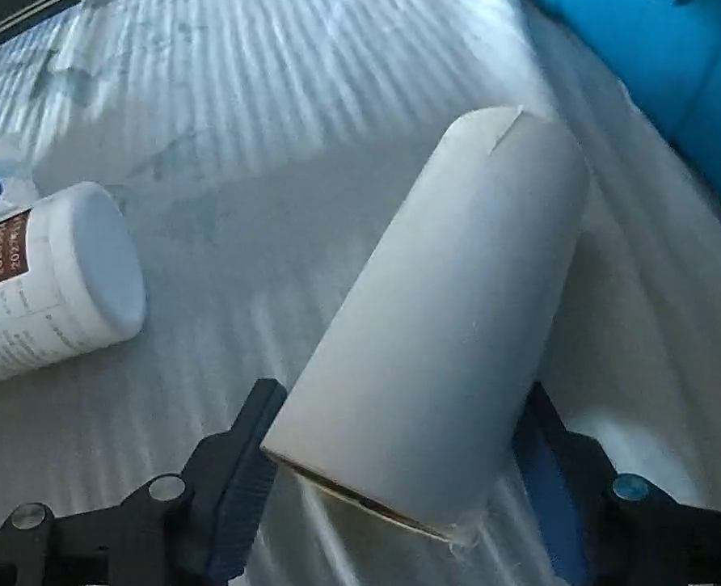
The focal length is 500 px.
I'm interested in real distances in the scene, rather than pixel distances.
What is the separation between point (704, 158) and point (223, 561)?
0.588 ft

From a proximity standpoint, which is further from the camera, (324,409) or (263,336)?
(263,336)

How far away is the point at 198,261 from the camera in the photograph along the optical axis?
14.3cm

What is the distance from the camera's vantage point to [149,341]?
0.130m

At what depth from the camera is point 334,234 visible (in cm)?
14.4

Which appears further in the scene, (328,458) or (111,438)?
(111,438)

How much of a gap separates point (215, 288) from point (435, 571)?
0.094 metres

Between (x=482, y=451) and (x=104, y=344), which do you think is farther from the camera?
(x=104, y=344)

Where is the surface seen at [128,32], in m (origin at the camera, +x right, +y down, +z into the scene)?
(-0.130, -0.138, 0.224)

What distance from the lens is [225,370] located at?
124 mm

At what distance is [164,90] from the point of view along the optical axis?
7.49 inches

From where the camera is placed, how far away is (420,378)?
0.279ft

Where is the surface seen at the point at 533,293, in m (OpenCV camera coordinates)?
(0.035, 0.000, 0.097)

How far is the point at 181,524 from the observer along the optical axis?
72mm

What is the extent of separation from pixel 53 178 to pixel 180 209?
2.69 inches

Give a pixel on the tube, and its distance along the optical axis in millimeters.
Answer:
(442,323), 89 millimeters

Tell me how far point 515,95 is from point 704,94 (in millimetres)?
71

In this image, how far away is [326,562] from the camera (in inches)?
3.90
